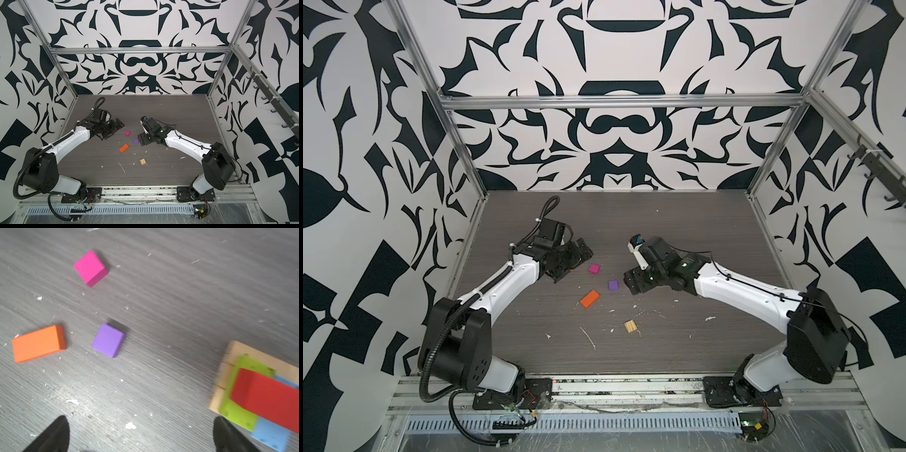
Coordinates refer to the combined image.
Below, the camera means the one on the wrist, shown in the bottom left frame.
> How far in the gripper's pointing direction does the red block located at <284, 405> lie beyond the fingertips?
0.027 meters
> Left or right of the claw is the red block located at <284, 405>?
Right
